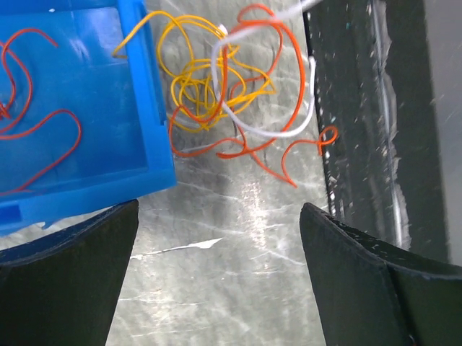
| camera range to the blue plastic bin located at x=120, y=162 | 0.221 meters |
| the blue plastic bin located at x=120, y=162 left/right of gripper | left |
